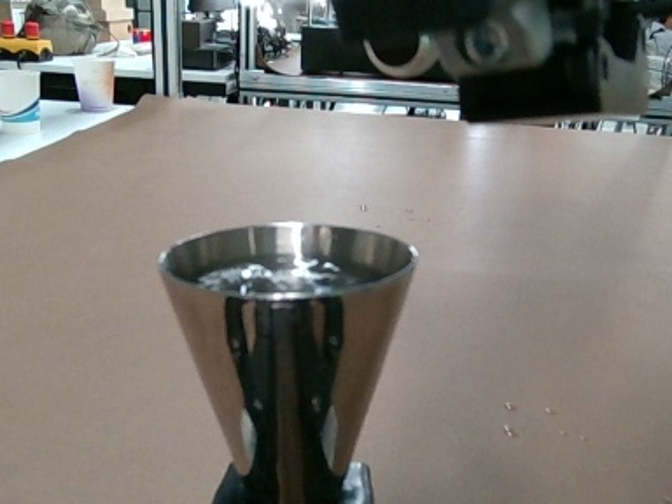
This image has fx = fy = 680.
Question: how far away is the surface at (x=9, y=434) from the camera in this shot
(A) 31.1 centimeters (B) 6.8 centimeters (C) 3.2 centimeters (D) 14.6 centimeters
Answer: A

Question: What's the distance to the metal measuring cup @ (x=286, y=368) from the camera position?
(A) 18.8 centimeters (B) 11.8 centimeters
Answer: B

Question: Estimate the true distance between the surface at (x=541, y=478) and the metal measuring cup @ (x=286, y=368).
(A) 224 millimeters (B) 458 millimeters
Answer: A

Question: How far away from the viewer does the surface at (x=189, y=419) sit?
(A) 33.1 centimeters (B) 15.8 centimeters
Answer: A

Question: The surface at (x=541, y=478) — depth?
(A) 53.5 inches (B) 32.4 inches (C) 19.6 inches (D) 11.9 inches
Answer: D

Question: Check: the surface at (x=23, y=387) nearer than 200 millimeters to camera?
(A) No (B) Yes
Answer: A

